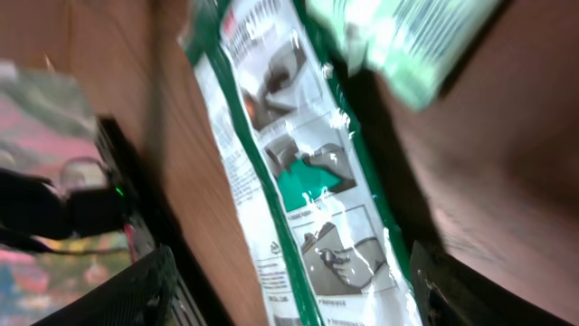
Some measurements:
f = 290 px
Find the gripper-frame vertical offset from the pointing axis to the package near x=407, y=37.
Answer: 6.8 cm up
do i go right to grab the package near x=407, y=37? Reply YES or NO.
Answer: YES
